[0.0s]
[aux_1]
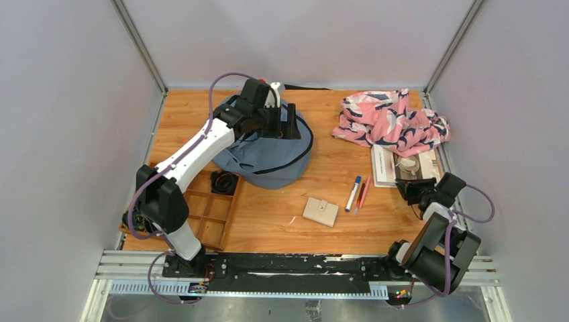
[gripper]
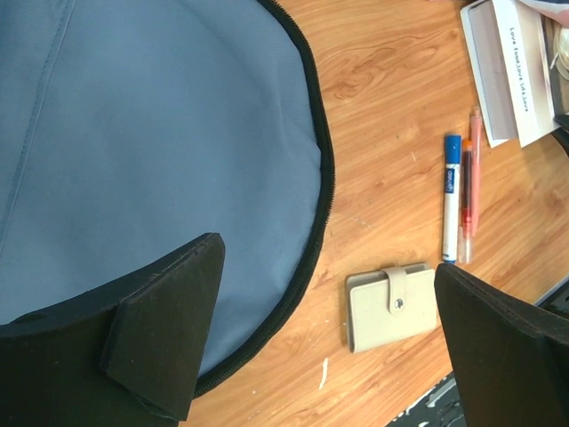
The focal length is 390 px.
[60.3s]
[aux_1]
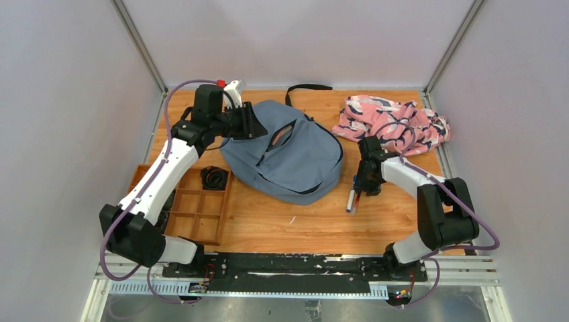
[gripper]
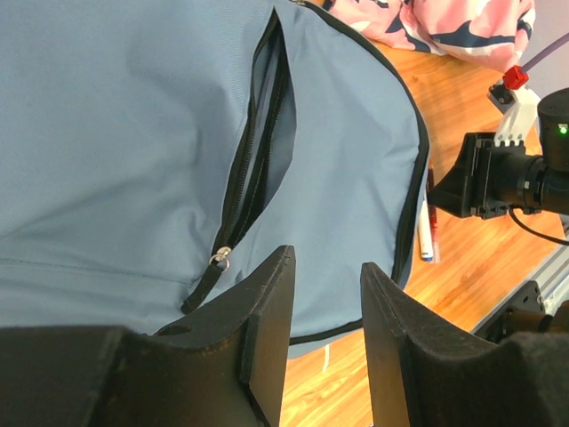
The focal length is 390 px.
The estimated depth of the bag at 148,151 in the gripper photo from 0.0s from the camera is 24.3 cm.
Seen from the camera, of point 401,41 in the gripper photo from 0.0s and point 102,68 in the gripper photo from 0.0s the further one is point 401,41 in the gripper photo from 0.0s.
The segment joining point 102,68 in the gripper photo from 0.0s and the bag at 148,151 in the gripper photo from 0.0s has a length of 5.1 cm.
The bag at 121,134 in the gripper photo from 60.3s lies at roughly 23.8 cm from the camera.
